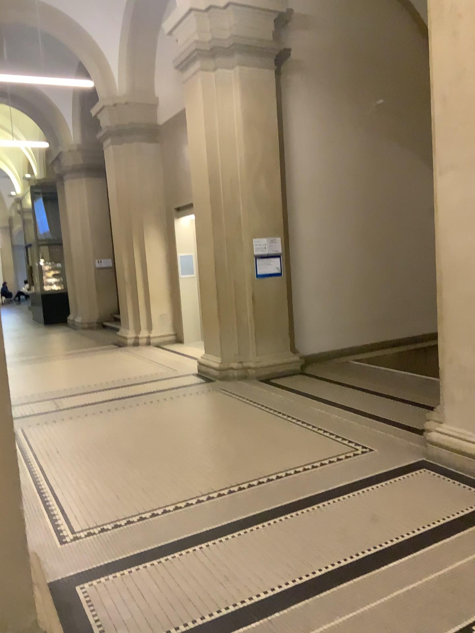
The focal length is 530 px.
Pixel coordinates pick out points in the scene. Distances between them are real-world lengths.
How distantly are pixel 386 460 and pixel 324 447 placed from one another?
0.52 meters

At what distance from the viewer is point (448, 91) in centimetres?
350

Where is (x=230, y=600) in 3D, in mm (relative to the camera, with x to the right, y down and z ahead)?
(-29, 1311, 2373)

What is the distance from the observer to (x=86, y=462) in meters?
4.17

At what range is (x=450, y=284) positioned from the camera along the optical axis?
3.61m

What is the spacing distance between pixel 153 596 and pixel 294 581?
26.1 inches

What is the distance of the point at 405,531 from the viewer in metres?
2.86

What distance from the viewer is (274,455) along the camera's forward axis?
4117mm

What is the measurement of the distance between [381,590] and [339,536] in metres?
0.48

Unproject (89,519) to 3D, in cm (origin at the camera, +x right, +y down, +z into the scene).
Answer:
(-90, 129, 324)

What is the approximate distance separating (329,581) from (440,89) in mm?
3124

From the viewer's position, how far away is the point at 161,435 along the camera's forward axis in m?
4.67

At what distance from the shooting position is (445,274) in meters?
3.71

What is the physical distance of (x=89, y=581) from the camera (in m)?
2.61

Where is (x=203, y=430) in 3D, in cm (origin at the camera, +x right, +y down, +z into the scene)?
(-30, 108, 472)

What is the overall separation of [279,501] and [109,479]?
1.30 metres

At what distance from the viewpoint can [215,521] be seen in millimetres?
3137
